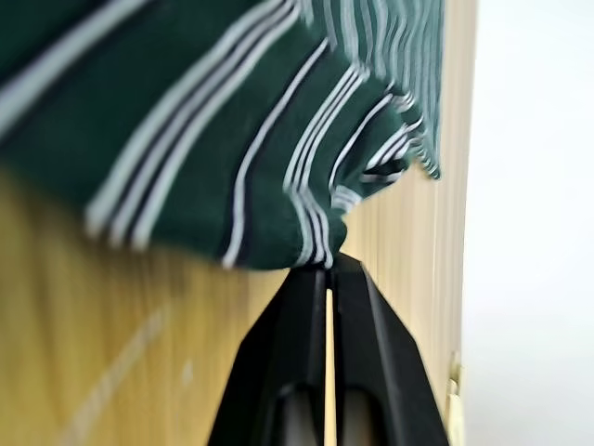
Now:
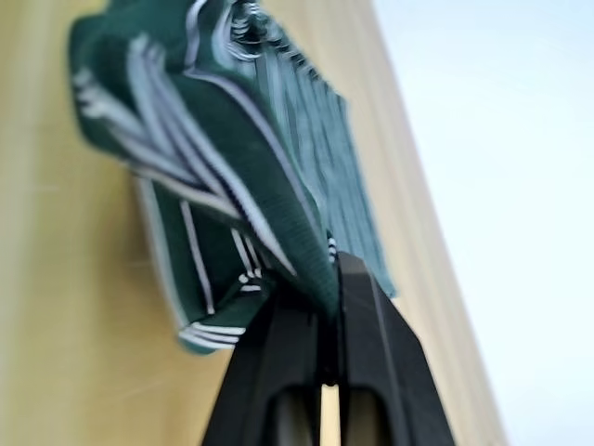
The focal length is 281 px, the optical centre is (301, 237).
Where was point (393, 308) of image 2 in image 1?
on the gripper
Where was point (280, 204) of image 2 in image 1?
moved
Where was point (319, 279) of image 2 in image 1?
moved
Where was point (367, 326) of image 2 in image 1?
on the gripper
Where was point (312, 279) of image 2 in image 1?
moved
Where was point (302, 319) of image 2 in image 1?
on the gripper
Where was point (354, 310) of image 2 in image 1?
on the gripper
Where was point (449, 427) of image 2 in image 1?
on the gripper
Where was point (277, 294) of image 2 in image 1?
on the gripper
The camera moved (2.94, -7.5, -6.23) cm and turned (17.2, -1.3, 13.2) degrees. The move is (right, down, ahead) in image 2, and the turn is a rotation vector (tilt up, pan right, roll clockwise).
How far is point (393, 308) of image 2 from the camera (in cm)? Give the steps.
Match in image 1: it moves with the camera, so can't triangulate
Depth by eye ~ 6.4 cm
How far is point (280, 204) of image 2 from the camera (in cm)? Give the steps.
Match in image 1: it moved, so can't triangulate
Depth by eye ~ 6.7 cm
